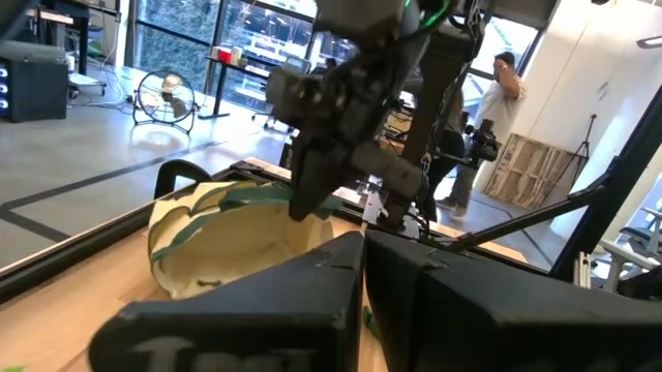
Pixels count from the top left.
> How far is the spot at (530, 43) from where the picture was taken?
406.2 cm
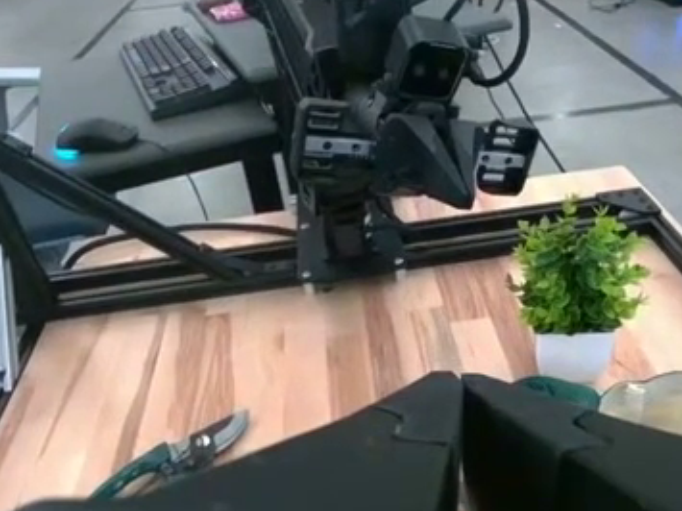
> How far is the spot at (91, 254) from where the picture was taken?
84.6 cm
